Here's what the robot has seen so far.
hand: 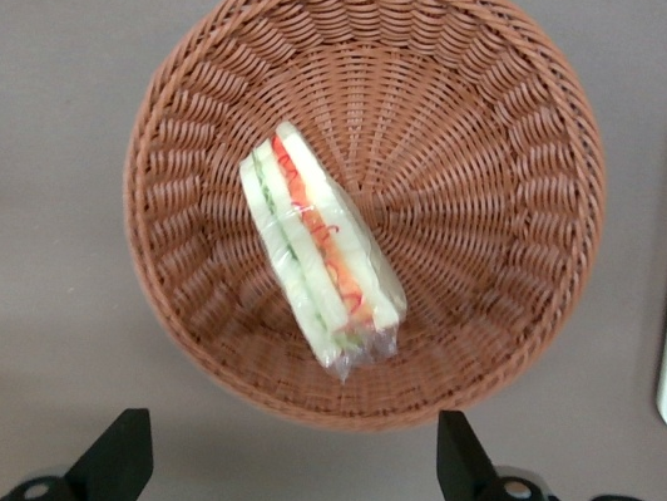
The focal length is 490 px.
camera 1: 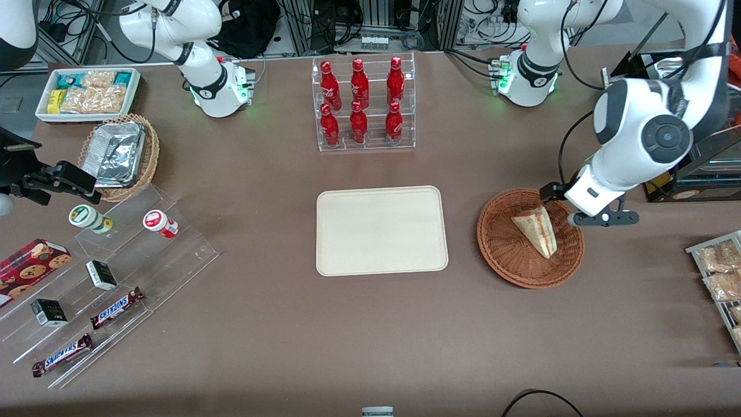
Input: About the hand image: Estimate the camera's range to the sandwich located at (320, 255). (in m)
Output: Approximately 0.258 m.
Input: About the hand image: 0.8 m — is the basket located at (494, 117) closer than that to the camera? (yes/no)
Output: yes
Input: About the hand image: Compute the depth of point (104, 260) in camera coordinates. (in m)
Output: It's roughly 0.368 m from the lens.
